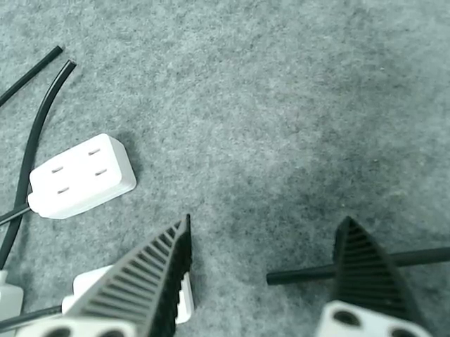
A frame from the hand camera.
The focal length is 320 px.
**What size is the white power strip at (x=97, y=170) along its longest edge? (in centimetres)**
Approx. 5.7cm

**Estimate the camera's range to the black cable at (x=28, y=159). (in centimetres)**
Approx. 19.0cm

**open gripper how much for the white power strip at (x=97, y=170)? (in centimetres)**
Approx. 3.3cm

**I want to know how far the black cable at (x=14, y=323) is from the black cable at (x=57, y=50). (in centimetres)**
Approx. 16.2cm

